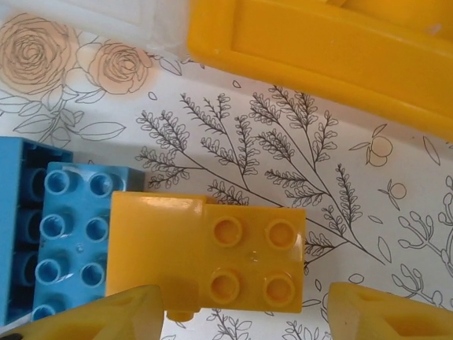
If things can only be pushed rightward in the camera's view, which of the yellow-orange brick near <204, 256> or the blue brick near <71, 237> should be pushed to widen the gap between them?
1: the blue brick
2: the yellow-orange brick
2

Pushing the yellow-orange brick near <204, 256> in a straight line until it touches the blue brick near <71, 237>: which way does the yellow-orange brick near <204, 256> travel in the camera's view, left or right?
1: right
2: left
2

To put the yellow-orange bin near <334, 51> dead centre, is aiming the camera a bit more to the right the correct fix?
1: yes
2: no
1

